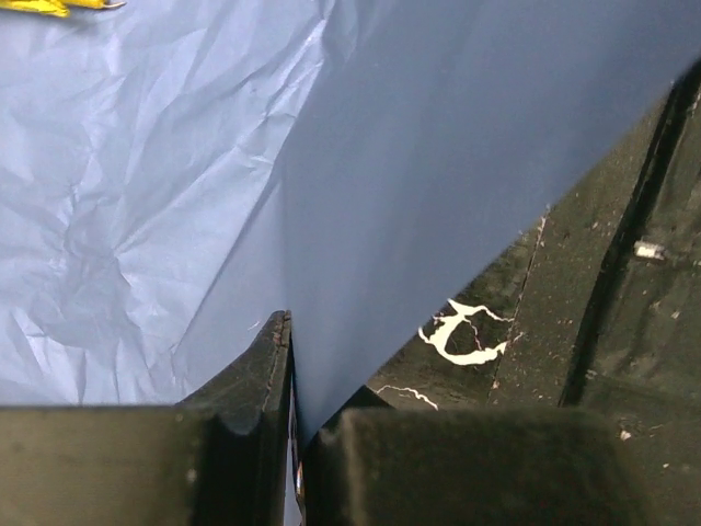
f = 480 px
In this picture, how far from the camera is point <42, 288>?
9.1 inches
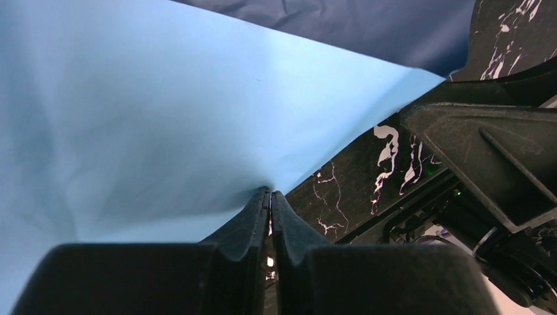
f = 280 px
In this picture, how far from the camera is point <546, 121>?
5.2 inches
